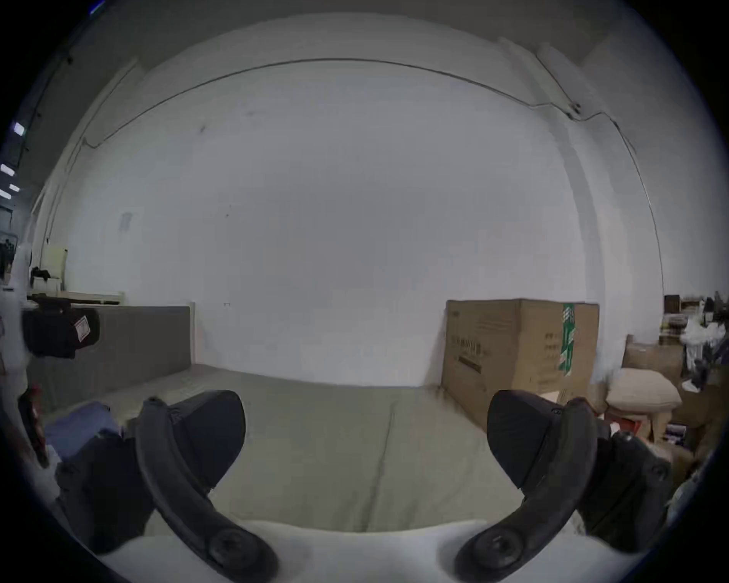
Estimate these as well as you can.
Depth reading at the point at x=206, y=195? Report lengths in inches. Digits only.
44.7
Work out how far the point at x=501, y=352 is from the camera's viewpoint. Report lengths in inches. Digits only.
25.2
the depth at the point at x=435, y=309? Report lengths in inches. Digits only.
45.8
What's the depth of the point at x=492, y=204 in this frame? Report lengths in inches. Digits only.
47.0
